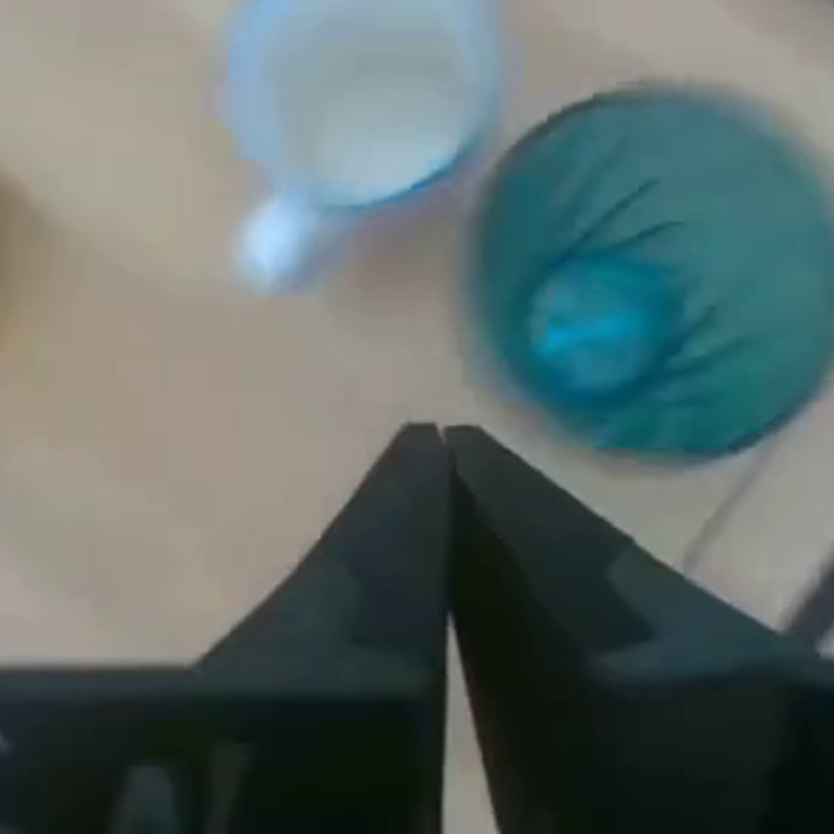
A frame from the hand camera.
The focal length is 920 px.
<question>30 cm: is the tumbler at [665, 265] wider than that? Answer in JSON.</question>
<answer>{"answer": false}</answer>
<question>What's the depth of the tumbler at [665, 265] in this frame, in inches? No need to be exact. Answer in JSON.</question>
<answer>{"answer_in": 15}</answer>
